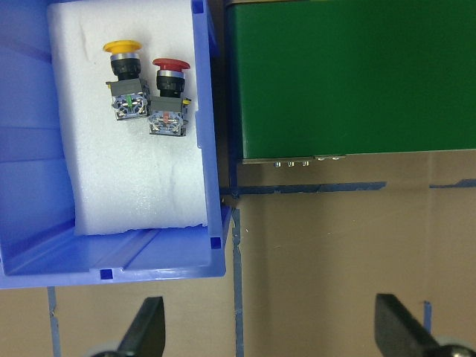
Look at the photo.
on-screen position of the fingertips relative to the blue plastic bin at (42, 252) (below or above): below
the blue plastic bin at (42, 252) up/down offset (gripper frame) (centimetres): 3.8 down
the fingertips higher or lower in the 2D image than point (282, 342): higher
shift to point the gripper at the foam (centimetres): 13.3 left, 3.0 up
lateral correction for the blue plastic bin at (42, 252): left
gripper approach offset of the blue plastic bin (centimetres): 18.7
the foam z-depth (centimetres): 39.5
